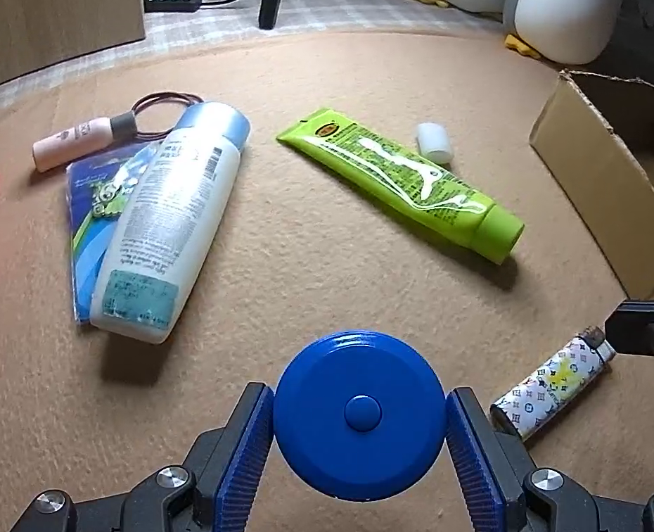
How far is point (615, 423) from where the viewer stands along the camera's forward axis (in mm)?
177

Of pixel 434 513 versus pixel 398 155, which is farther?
pixel 398 155

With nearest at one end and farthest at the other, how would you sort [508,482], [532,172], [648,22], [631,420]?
[508,482]
[631,420]
[532,172]
[648,22]

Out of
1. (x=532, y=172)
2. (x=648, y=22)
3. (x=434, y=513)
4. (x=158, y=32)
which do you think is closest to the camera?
(x=434, y=513)

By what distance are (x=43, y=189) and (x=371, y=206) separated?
8.01 inches

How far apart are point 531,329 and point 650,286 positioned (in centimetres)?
8.4

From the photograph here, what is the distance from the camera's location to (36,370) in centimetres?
16.7

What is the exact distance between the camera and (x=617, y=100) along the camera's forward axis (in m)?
0.269

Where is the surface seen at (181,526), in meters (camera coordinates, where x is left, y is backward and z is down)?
(0.029, -0.069, 0.049)

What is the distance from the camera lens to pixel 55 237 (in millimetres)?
208

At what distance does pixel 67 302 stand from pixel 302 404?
146mm

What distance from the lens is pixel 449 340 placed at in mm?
197

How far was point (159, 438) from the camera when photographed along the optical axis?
0.526 ft

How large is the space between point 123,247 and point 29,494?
12.0 centimetres

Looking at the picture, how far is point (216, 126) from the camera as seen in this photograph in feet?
0.739

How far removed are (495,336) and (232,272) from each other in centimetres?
13.3

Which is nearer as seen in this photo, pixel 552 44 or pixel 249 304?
pixel 249 304

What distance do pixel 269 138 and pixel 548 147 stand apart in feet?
0.631

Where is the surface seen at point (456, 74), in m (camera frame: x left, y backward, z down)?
(-0.108, -0.334, -0.165)

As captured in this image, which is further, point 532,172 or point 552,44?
point 552,44

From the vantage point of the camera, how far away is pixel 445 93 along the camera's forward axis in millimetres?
314

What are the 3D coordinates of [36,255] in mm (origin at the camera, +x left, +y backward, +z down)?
(161, -201, -7)

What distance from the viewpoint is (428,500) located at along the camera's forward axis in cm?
15.5
